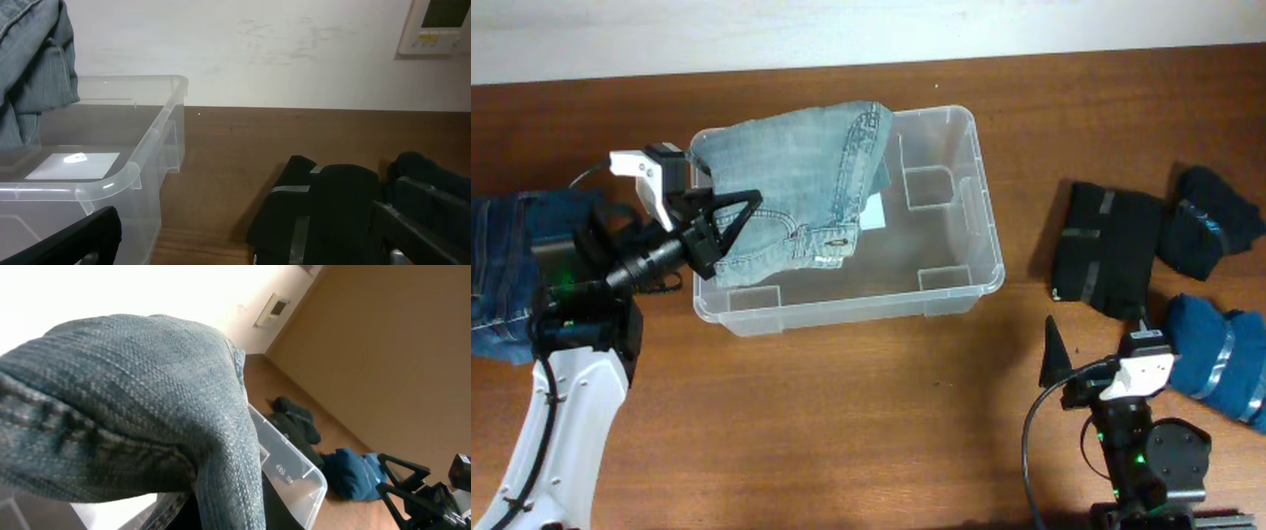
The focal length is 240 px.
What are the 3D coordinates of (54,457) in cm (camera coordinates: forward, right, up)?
(6.3, -4.9, -1.6)

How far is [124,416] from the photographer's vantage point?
2.50 inches

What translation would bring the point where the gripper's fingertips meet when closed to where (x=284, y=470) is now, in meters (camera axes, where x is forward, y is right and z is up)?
(0.301, 0.079, -0.085)

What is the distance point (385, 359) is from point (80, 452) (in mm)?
975

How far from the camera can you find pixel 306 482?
37.4 centimetres

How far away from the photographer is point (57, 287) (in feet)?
1.15

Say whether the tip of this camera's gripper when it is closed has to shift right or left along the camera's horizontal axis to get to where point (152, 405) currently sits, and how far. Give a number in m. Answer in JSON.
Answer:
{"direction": "left", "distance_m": 0.022}

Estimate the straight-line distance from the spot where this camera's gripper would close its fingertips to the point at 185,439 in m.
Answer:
0.04

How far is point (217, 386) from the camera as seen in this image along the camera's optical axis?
0.260 ft

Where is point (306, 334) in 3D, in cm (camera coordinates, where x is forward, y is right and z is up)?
(97.4, 28.3, 26.1)

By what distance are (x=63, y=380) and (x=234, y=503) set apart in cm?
5.4

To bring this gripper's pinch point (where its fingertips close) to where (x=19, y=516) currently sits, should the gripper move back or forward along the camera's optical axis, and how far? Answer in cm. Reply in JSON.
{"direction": "forward", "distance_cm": 16.3}

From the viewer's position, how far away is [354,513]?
1.865ft

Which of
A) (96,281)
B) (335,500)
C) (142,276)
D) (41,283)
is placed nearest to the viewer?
(41,283)

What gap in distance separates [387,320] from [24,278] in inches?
37.54

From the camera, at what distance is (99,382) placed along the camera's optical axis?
0.06 meters

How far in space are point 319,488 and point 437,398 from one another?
0.70m

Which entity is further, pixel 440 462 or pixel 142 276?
pixel 440 462

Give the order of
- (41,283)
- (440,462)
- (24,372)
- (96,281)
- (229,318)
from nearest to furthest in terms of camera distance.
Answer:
(24,372)
(41,283)
(96,281)
(229,318)
(440,462)

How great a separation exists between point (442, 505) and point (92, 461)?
17.69 inches

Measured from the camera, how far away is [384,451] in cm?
89.6

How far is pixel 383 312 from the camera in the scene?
2.698 ft

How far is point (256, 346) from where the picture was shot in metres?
0.98

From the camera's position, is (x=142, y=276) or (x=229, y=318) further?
(x=229, y=318)

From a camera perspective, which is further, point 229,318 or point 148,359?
point 229,318

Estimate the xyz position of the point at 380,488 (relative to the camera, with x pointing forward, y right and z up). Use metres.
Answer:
(0.361, 0.219, -0.137)
